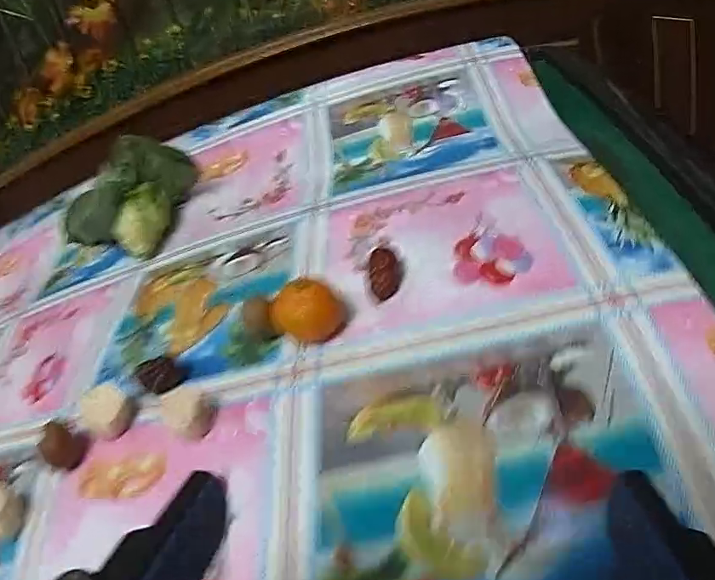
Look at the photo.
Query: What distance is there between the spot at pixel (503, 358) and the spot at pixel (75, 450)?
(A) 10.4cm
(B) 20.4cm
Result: (B) 20.4cm
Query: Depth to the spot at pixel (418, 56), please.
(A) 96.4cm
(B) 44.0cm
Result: (B) 44.0cm
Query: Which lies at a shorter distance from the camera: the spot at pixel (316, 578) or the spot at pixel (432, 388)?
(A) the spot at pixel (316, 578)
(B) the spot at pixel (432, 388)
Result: (A) the spot at pixel (316, 578)
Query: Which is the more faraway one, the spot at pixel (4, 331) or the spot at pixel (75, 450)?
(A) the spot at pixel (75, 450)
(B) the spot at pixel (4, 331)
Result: (B) the spot at pixel (4, 331)
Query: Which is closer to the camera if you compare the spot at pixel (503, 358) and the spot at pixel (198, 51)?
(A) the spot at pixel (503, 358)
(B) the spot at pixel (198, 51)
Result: (A) the spot at pixel (503, 358)
